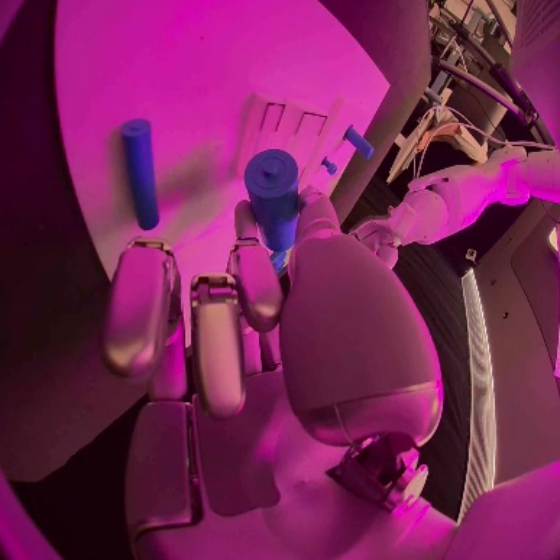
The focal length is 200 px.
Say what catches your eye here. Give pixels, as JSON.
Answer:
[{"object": "blue peg", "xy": [274, 194]}]

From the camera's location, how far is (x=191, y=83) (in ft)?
0.235

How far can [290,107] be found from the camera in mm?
115

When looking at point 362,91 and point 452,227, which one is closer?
point 362,91

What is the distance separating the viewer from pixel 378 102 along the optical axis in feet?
0.780

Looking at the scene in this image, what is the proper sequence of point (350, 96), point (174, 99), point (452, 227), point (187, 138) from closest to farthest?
point (174, 99)
point (187, 138)
point (350, 96)
point (452, 227)

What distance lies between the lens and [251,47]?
0.076 meters

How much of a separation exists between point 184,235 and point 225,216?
0.139ft

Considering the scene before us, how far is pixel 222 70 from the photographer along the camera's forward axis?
0.077 meters

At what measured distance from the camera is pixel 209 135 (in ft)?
0.338

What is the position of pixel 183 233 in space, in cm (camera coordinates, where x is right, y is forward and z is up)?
(-7.9, 14.6, 2.9)

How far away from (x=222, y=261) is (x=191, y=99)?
0.525 ft

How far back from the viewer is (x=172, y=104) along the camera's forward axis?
7.3 cm

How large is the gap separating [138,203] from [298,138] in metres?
0.125

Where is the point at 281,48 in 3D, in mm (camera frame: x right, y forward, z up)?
(-1, 87, 117)

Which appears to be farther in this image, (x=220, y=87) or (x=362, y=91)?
(x=362, y=91)

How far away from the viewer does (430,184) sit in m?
0.304

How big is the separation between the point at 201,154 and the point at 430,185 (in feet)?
1.377
